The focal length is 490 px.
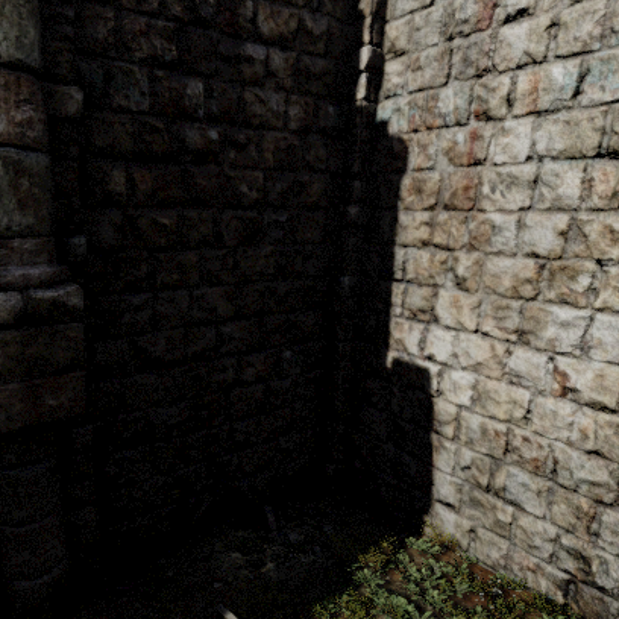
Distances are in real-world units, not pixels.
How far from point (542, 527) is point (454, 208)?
379 centimetres

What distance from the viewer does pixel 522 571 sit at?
5.67m

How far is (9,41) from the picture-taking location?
384cm

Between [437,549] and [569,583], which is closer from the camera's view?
[569,583]

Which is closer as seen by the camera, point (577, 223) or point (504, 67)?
point (577, 223)

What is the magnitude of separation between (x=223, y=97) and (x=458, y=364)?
168 inches

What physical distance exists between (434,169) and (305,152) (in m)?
1.68

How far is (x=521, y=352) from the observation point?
5536 millimetres

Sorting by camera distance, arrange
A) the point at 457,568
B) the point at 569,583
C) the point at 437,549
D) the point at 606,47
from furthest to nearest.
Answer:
the point at 437,549 > the point at 457,568 > the point at 569,583 > the point at 606,47

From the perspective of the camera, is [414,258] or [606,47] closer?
[606,47]

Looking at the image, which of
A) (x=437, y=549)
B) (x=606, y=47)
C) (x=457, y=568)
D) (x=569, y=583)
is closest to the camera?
(x=606, y=47)

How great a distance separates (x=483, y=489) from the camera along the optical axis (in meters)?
5.99

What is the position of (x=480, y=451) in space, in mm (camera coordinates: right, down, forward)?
(2053, 1755, 5979)

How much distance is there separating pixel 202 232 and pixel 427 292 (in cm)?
294

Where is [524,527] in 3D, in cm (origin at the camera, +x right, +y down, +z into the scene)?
(245, 253, 562)

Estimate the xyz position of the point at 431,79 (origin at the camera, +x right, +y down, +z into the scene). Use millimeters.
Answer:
(1452, -2770, 6301)

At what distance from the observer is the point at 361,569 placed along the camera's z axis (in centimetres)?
587

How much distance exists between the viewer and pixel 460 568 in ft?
19.7

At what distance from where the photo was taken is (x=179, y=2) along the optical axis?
5321mm

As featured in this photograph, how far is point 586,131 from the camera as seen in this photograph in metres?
5.01

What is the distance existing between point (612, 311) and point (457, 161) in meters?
2.41

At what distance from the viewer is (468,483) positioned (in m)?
6.14

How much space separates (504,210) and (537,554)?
3.89m
